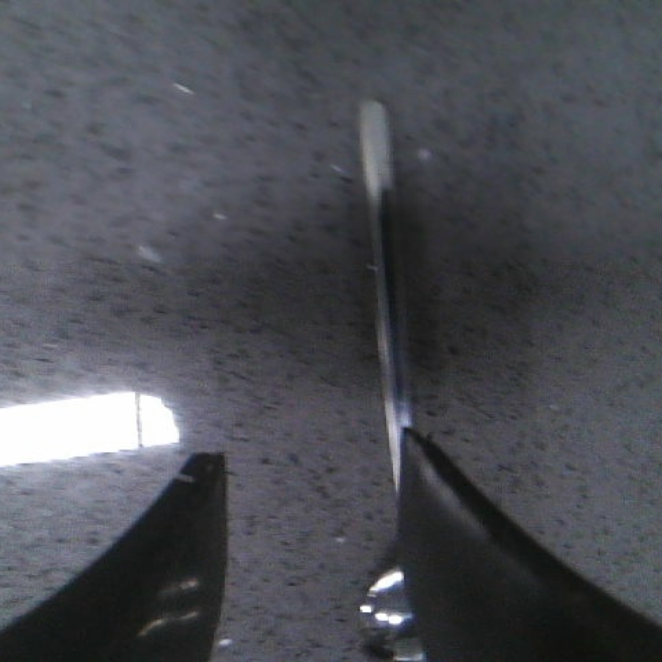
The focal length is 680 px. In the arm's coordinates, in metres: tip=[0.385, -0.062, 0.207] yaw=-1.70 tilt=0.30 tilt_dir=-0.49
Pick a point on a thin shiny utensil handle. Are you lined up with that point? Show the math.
Thin shiny utensil handle: pixel (373, 116)
Going straight down, the gripper lands at: (284, 396)
Gap right in the image ≈ 0.029 m
Gap up in the image ≈ 0.084 m
Image right, in the arm's axes = (cos(yaw), sin(yaw)) = (cos(-1.70), sin(-1.70)) = (-0.129, -0.992)
Image up, in the arm's axes = (-sin(yaw), cos(yaw)) = (0.992, -0.129)
Move = gap right * image right + gap up * image up = 0.029 * (-0.129, -0.992) + 0.084 * (0.992, -0.129) = (0.080, -0.040) m
Target = tip + move = (0.385, -0.062) + (0.080, -0.040) = (0.465, -0.102) m
Length of the move = sqrt(0.080^2 + (-0.040)^2) = 0.089 m
Lined up (within 0.02 m)? 0.089 >= 0.02, so no
